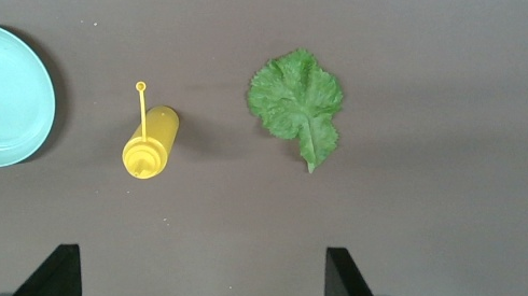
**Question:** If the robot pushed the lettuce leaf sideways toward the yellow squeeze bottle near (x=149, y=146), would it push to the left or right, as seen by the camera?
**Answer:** left

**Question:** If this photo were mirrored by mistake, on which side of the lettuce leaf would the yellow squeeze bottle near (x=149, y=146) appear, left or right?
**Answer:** right

